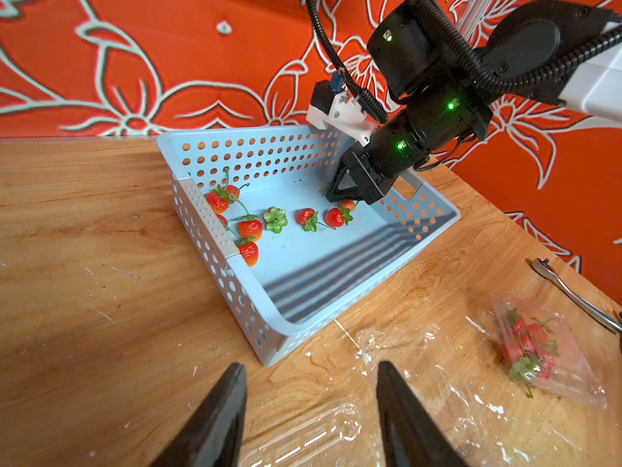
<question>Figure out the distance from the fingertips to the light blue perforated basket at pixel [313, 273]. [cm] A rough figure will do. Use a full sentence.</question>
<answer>The light blue perforated basket sits 20 centimeters from the gripper's fingertips.</answer>
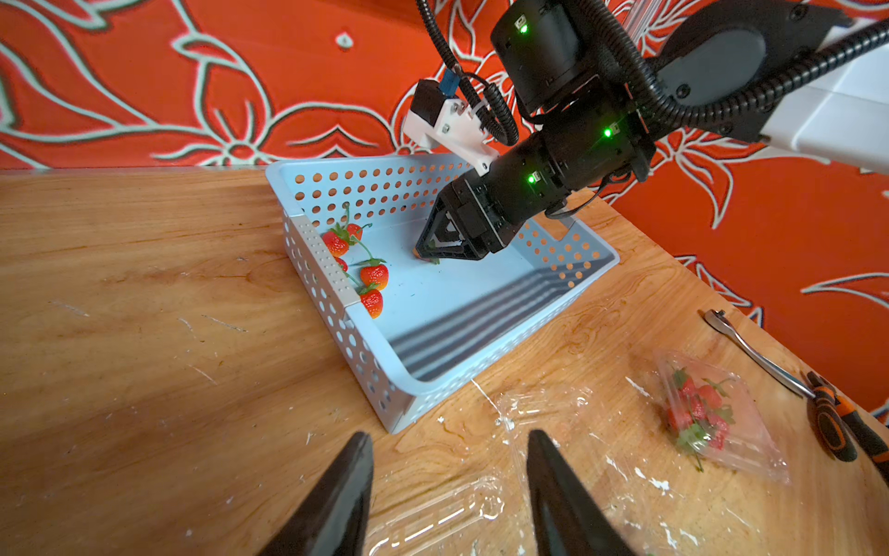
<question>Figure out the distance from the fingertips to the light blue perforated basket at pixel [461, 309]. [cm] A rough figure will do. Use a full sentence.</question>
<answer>The light blue perforated basket sits 22 centimeters from the gripper's fingertips.</answer>
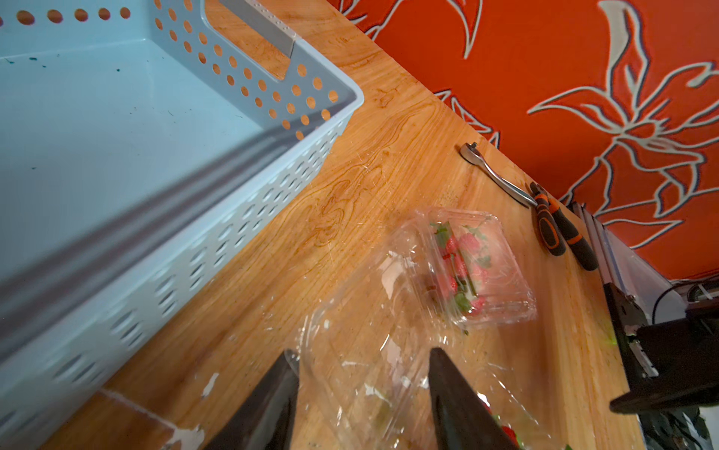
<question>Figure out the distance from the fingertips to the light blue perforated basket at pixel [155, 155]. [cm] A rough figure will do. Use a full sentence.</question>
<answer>The light blue perforated basket sits 18 centimeters from the gripper's fingertips.</answer>
